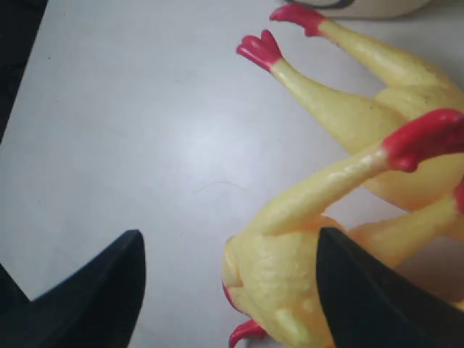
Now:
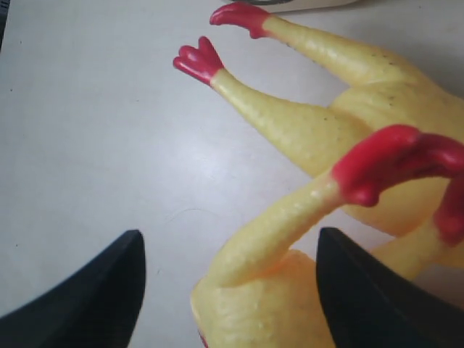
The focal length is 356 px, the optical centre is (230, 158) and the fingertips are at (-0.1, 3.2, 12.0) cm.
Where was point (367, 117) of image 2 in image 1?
[404, 110]
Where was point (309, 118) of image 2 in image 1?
[357, 106]
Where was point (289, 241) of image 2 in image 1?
[332, 200]
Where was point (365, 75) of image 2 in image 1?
[403, 78]
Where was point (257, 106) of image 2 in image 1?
[311, 92]
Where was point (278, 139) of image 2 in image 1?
[327, 121]
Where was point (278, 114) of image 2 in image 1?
[330, 101]
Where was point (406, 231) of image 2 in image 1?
[420, 207]
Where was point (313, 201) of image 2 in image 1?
[362, 166]
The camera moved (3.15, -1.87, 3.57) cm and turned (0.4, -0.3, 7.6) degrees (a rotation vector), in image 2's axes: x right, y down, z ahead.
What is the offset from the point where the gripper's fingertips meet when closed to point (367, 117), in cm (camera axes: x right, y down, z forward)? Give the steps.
Match in image 1: (404, 110)
Lens distortion: small
Corrected for the turn = (404, 110) rotated by (-0.4, 0.3, -7.6) degrees = (398, 90)
Disparity in x = 398 - 367 = 31 px
Pixels from centre = 398 - 230 = 168 px
Depth = (focal length · move right - pixels from centre · move ahead) / disparity = (356 · 3.15 - 168 · 3.57) / 31 = (1121.4 - 599.76) / 31 = 521.64 / 31 = 16.8 cm
Right of the camera = (x - centre x) · depth / focal length = (367 - 230) · 16.8 / 356 = 6.5 cm
Down from the camera = (y - centre y) · depth / focal length = (117 - 158) · 16.8 / 356 = -1.9 cm
Offset = (right, down, depth) - fingertips = (6.5, -1.9, 16.8) - (-0.1, 3.2, 12.0) = (6.6, -5.1, 4.8) cm
If I closed now, would that point be between the fingertips? no
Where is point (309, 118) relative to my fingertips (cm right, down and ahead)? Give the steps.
Match in image 1: (357, 106)
Lens distortion: small
Corrected for the turn = (357, 106) rotated by (-0.4, 0.3, -7.6) degrees = (351, 92)
Disparity in x = 351 - 309 = 42 px
Pixels from centre = 351 - 230 = 121 px
Depth = (focal length · move right - pixels from centre · move ahead) / disparity = (356 · 3.15 - 121 · 3.57) / 42 = (1121.4 - 431.97) / 42 = 689.43 / 42 = 16.4 cm
Right of the camera = (x - centre x) · depth / focal length = (309 - 230) · 16.4 / 356 = 3.6 cm
Down from the camera = (y - centre y) · depth / focal length = (118 - 158) · 16.4 / 356 = -1.8 cm
Offset = (right, down, depth) - fingertips = (3.6, -1.8, 16.4) - (-0.1, 3.2, 12.0) = (3.7, -5.0, 4.4) cm
If I closed now, would that point be between the fingertips? no
